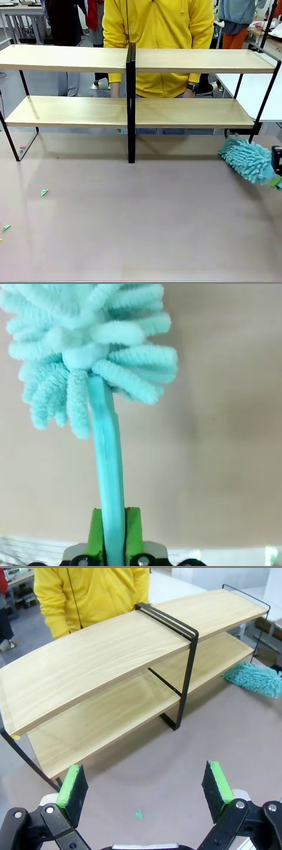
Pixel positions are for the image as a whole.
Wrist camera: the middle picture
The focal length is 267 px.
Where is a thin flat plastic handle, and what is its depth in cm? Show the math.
Location: (109, 485)
Edges: (100, 500), (124, 498)
Span in pixels = √((124 − 100)² + (500 − 498)²) = 24 px
Real span ≈ 1.0 cm
Distance from the camera = focal length × real span ÷ span in pixels = 267 × 1.0 ÷ 24 = 11.1 cm
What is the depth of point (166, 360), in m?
0.098
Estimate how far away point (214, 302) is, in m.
0.171
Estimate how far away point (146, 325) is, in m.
0.097
